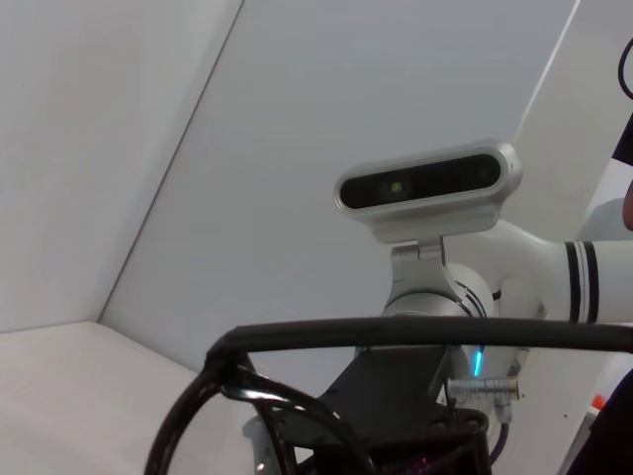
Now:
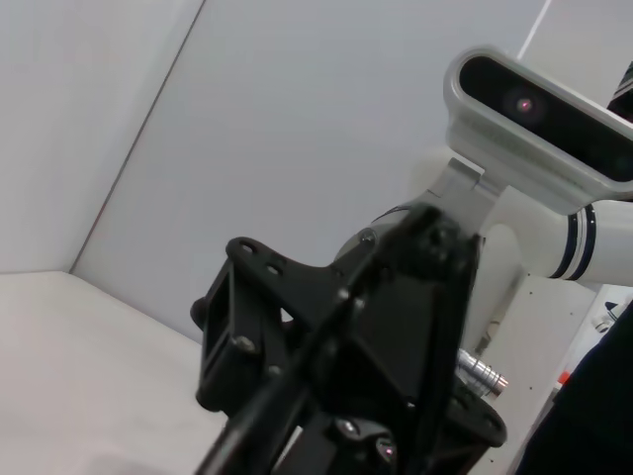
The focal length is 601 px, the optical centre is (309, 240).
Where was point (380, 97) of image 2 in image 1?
[399, 135]
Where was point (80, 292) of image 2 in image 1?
[108, 341]
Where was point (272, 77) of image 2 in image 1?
[291, 120]
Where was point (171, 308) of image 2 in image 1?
[195, 354]
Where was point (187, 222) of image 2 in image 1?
[211, 266]
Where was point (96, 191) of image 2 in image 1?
[121, 240]
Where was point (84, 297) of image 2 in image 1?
[112, 346]
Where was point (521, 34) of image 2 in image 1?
[538, 66]
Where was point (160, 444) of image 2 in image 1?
out of view
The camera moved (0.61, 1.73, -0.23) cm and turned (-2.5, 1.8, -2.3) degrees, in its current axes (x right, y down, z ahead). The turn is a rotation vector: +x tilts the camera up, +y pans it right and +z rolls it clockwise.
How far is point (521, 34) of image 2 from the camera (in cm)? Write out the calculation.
Match in image 1: (538, 66)
Lens distortion: small
Without the rotation = (538, 66) rotated by (2.5, -1.8, 2.3) degrees = (527, 48)
Shift in y = 48 - 34 = 14 px
Pixels from centre = 48 - 240 = -192 px
Depth = (focal length × move down - pixels from centre × move ahead) / shift = (601 × 1.73 - (-192) × (-0.23)) / 14 = (1039.73 - 44.16) / 14 = 995.57 / 14 = 71.1 cm
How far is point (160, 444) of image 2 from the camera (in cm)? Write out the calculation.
Match in image 1: out of view, so can't triangulate
Depth by eye ≈ 48.0 cm
